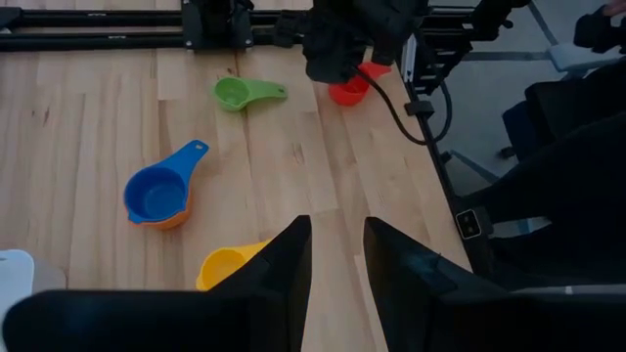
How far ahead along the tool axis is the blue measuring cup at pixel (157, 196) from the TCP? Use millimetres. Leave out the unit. 323
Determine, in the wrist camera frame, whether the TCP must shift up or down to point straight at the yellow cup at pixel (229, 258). down
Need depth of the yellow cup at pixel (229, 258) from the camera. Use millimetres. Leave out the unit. 442
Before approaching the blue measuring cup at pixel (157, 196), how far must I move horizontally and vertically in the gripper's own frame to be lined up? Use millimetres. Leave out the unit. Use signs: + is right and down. [-239, 124]
